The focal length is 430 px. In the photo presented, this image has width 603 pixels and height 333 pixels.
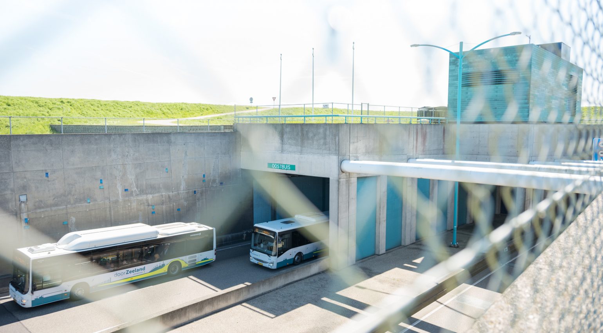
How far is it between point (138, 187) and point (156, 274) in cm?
406

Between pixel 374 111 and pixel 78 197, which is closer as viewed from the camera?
pixel 78 197

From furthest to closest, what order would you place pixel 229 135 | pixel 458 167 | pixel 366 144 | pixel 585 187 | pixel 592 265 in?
pixel 229 135, pixel 366 144, pixel 458 167, pixel 585 187, pixel 592 265

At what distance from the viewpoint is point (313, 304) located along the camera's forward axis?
492 inches

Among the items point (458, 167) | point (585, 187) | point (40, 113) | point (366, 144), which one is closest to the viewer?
point (585, 187)

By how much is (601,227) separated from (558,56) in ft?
3.84

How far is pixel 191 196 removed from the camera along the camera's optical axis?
1900 centimetres

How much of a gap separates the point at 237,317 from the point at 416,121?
651 inches

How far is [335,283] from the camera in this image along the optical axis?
47.0 ft

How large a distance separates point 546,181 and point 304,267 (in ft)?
42.2

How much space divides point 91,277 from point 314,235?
8.44 metres

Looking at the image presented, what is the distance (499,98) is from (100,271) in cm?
1237

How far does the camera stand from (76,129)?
21.8m

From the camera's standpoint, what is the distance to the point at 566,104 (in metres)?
2.66

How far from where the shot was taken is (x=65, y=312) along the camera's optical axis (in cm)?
1210

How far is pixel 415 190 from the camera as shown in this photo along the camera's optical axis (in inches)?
758

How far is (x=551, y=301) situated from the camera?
1.26 meters

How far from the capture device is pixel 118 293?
13609mm

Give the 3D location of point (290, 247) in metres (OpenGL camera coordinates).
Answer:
(-0.44, -3.18, -16.70)

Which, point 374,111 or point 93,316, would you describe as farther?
point 374,111

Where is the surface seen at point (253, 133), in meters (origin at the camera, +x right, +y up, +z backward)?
(-2.23, 1.54, -19.80)

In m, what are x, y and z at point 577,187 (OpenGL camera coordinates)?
(1.27, -0.09, -1.96)

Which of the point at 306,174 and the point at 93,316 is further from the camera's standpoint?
the point at 306,174
